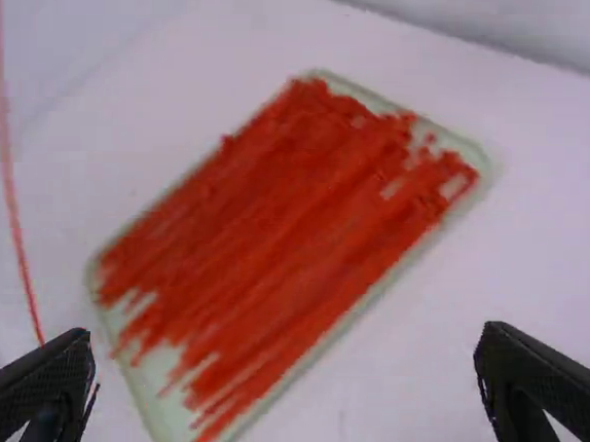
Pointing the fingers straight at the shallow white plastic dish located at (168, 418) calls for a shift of 9.9 centimeters to the left and 23.7 centimeters down.
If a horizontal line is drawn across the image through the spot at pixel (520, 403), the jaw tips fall above it.
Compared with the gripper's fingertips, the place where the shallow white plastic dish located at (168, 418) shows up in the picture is lower.
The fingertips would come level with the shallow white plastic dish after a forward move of 15.0 centimeters.
